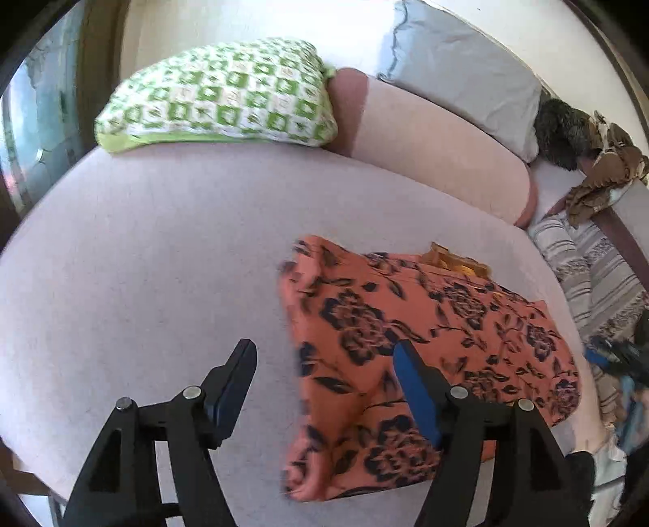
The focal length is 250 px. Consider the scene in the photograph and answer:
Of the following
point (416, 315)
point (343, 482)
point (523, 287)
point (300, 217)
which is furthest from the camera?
point (523, 287)

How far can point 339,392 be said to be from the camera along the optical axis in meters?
0.168

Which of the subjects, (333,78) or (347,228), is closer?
(347,228)

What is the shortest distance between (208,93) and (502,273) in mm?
654

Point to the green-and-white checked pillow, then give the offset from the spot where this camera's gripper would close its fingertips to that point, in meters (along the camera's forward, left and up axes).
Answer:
(219, 97), offset (0.199, 0.179, 0.346)

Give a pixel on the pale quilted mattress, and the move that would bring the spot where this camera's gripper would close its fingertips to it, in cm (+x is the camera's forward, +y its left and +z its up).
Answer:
[162,251], offset (9.5, 16.8, 5.9)

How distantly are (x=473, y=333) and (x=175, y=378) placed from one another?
314 millimetres

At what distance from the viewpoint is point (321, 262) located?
0.818ft

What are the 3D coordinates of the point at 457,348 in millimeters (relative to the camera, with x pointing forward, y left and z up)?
(235, -148, -80)

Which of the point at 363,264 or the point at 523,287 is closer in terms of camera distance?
the point at 363,264

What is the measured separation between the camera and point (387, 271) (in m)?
0.287

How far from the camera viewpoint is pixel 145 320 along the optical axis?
175 millimetres

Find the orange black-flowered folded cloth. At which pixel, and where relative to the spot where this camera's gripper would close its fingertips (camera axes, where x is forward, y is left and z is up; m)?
[426, 324], offset (0.117, -0.112, -0.019)

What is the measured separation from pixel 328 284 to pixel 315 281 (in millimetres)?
15

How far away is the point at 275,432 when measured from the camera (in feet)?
0.530

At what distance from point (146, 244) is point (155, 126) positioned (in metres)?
0.268

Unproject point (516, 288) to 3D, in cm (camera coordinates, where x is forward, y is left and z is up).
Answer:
(39.9, -40.2, -2.7)

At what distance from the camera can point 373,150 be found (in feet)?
1.785

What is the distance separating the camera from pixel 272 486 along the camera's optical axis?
132 millimetres

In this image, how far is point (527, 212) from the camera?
0.623m
